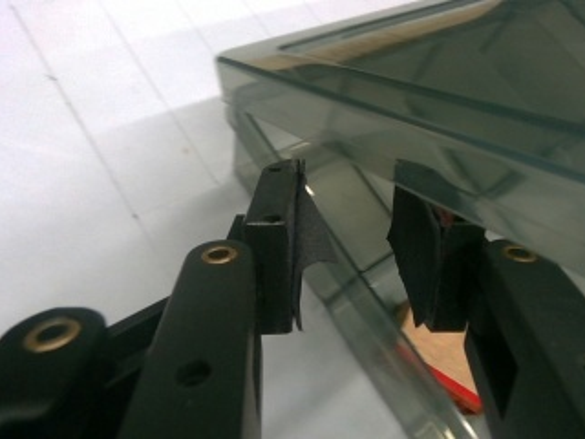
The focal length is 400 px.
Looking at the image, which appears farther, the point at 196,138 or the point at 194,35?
the point at 194,35

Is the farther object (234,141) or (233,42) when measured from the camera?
(233,42)

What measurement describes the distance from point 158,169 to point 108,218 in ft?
0.080

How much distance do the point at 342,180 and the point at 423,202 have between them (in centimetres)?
7.2

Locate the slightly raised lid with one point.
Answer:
[532, 101]

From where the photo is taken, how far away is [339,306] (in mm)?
134

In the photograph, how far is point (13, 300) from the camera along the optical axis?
12.3cm

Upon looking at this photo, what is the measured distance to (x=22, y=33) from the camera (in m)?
0.162

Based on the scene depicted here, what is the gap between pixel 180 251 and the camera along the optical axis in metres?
0.138

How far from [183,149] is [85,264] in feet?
0.175

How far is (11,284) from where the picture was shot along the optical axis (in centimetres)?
12.4

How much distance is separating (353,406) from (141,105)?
0.442ft

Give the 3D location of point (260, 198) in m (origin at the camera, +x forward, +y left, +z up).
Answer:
(0.092, 0.007, 0.005)

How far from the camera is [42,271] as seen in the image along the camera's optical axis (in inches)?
5.01

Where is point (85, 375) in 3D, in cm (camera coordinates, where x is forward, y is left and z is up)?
(5.7, 2.8, -2.1)

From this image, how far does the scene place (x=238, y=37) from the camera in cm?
18.4

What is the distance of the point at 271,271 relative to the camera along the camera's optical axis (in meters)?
0.084

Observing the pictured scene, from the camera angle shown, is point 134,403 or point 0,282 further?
point 0,282
